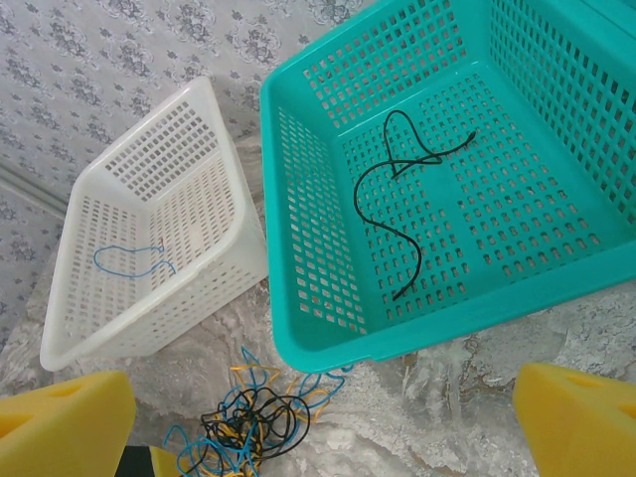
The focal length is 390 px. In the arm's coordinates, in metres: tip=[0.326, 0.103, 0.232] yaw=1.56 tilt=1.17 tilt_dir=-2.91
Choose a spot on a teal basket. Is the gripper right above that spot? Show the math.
Teal basket: pixel (522, 224)
Where the gripper would land: (494, 476)
Error right in the picture: about 0.070 m
Error up in the picture: about 0.169 m
Picture right, in the arm's axes = (cos(yaw), sin(yaw)) = (cos(1.56), sin(1.56)) = (0.011, 1.000)
Picture up, in the arm's axes = (-sin(yaw), cos(yaw)) = (-1.000, 0.011)
Move = error right * picture right + error up * picture up = 0.070 * (0.011, 1.000) + 0.169 * (-1.000, 0.011) = (-0.168, 0.072) m
New position = tip + move = (0.326, 0.103) + (-0.168, 0.072) = (0.158, 0.175) m
Length of the move = sqrt((-0.168)^2 + 0.072^2) = 0.183 m
Lined up (within 0.02 m)? 0.183 >= 0.02, so no
